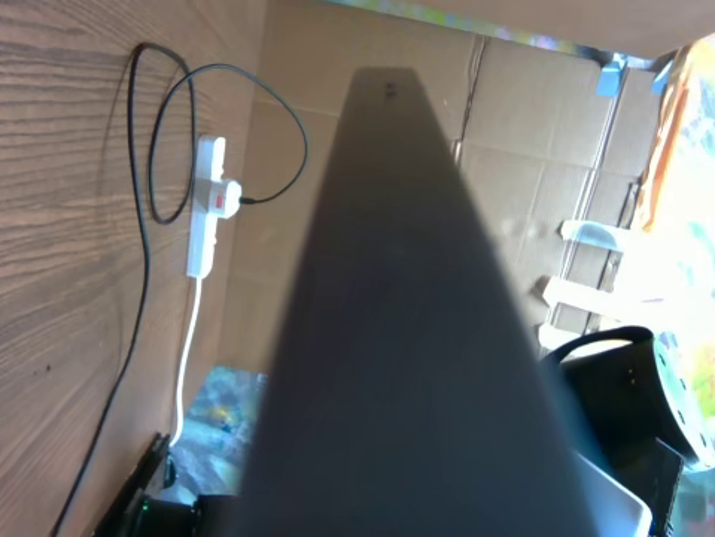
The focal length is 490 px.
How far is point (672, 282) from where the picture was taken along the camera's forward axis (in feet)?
3.666

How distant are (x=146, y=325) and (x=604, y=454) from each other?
0.503 metres

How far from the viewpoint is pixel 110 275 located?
438 millimetres

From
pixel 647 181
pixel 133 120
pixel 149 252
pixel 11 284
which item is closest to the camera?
pixel 11 284

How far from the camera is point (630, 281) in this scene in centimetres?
111.2

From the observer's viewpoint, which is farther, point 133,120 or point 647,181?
point 647,181

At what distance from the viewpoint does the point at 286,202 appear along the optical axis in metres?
1.030

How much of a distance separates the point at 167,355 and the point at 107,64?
430 mm

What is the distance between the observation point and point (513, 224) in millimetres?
1072

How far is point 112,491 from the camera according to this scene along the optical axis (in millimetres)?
544

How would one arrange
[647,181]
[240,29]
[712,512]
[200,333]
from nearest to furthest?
[240,29] < [200,333] < [647,181] < [712,512]

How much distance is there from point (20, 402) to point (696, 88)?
1.263 metres

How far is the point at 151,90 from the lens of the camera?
0.454 metres

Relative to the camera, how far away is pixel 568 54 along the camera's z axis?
1.000 metres

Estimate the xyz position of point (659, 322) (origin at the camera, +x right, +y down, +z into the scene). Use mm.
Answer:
(699, 126, 1139)

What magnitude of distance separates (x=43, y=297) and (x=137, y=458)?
37.5cm

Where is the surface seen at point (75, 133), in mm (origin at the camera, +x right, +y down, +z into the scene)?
(-200, -95, 333)

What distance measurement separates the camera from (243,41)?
79.7 centimetres

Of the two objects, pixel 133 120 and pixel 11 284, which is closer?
pixel 11 284

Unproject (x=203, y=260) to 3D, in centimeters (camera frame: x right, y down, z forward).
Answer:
(-22.7, -1.2, 70.4)

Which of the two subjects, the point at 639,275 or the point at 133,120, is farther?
the point at 639,275

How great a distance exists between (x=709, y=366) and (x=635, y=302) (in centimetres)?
25.9

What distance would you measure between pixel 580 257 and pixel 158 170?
3.024ft
